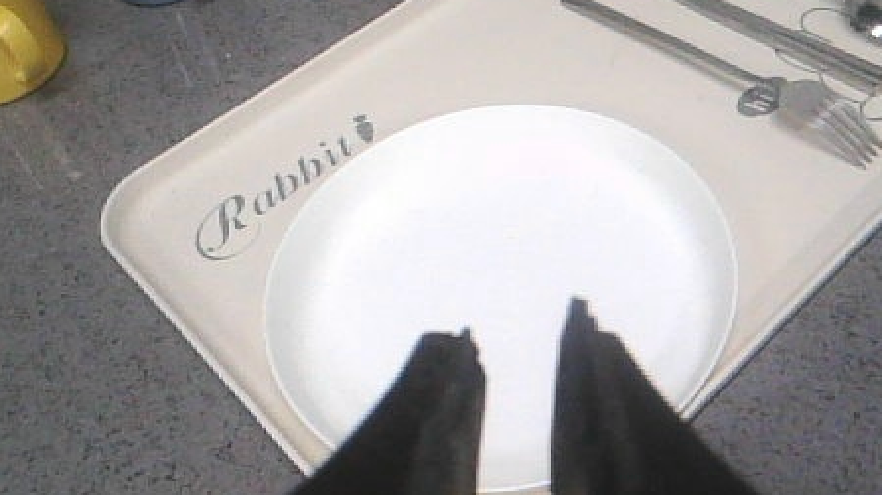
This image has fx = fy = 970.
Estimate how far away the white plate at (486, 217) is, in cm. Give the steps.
True size ≈ 18.3 cm
Opposite edges: (295, 409), (699, 177)
Apparent size = √((699 − 295)² + (409 − 177)²) = 466 px
Distance = focal length × true size / apparent size = 970 × 18.3 / 466 = 38.1 cm
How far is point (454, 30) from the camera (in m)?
0.512
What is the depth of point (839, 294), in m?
0.377
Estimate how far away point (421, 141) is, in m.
0.434
